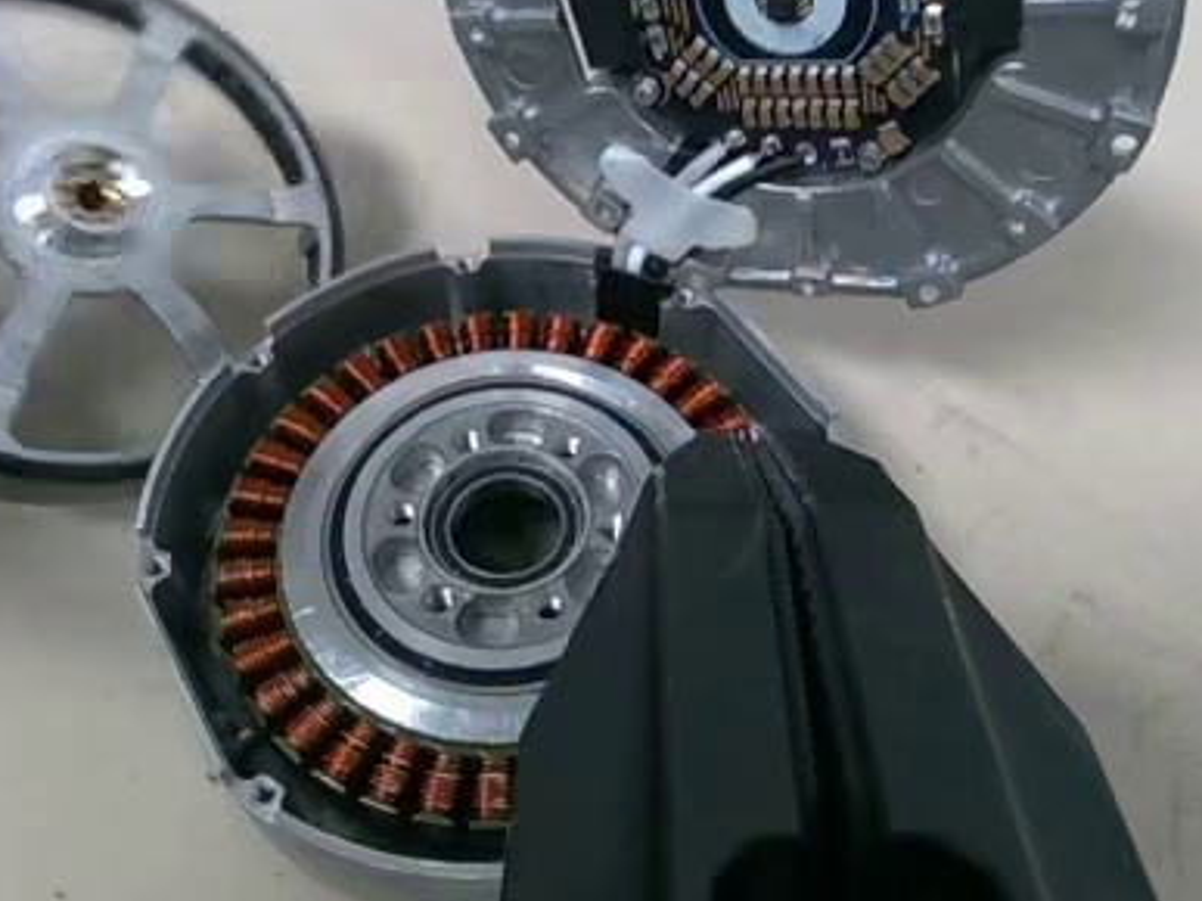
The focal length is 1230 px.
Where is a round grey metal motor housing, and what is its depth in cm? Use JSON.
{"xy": [427, 610], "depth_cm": 15.9}
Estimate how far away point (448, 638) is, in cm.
15.7
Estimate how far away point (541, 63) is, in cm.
17.3
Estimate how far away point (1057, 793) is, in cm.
6.2
